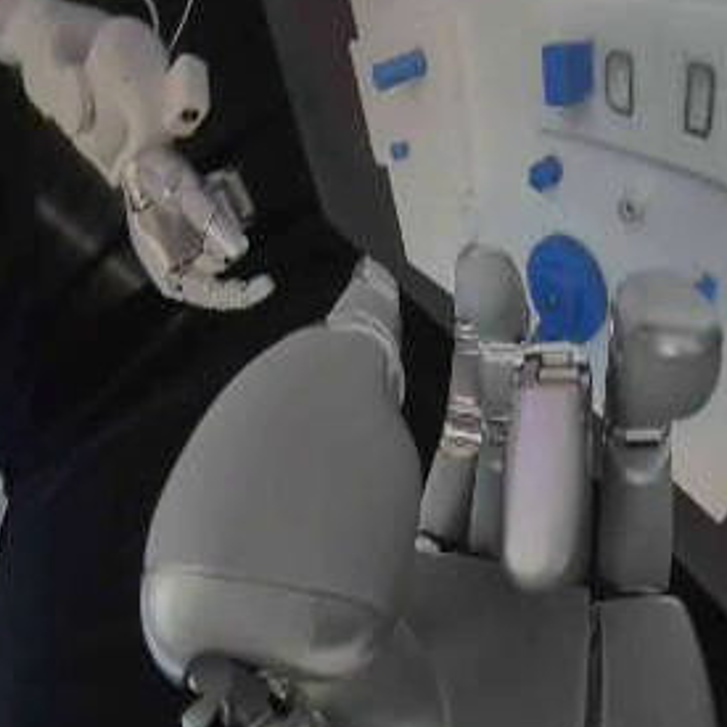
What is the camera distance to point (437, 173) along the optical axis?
0.262 metres

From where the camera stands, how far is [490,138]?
0.197 meters

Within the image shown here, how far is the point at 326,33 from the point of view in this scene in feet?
1.038

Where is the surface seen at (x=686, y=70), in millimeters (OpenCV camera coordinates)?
(117, -87, 79)

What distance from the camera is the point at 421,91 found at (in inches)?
8.91

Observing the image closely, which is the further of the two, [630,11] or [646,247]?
[646,247]

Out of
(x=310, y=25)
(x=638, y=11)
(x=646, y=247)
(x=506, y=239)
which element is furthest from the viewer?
(x=310, y=25)

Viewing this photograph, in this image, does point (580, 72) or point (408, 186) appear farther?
point (408, 186)

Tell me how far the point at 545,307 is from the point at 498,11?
141 mm

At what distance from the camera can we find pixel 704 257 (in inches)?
4.30

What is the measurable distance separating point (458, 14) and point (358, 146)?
209mm

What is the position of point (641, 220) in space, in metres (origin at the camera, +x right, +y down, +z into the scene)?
(0.132, -0.054, 0.133)

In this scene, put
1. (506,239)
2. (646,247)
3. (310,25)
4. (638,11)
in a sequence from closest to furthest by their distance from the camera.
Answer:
(638,11)
(646,247)
(506,239)
(310,25)

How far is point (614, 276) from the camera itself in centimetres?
16.1

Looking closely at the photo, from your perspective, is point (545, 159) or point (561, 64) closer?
point (561, 64)

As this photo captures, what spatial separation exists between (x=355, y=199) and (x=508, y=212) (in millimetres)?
254

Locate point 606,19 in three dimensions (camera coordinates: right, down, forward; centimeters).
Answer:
(9.9, -11.5, 9.9)

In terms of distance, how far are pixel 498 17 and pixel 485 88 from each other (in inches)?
1.45

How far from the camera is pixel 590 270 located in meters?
0.167

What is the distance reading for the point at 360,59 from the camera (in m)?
0.267

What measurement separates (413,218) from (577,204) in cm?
17.9

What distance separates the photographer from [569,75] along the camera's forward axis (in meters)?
0.113

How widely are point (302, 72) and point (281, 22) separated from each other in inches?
2.91
